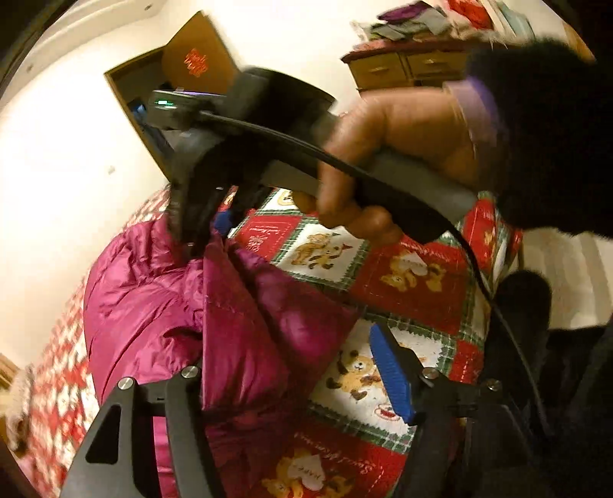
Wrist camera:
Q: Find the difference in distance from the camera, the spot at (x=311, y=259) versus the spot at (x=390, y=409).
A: 11.0 cm
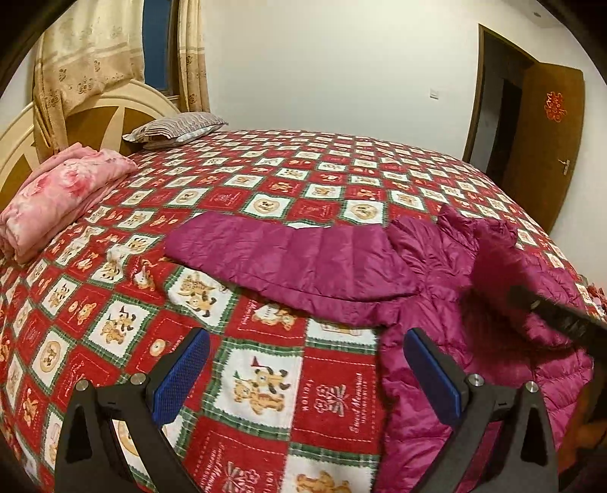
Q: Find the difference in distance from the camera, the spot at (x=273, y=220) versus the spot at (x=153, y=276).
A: 15.8 cm
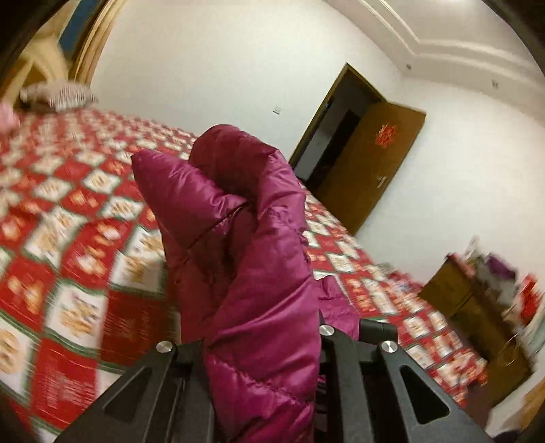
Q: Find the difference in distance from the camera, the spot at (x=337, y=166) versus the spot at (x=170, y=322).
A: 267.6 cm
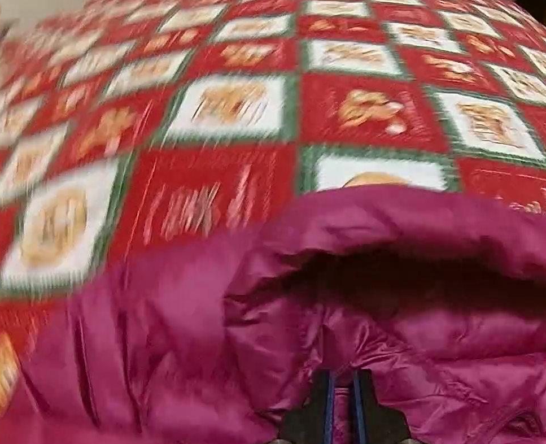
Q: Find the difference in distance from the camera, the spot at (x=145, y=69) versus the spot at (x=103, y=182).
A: 11.0 cm
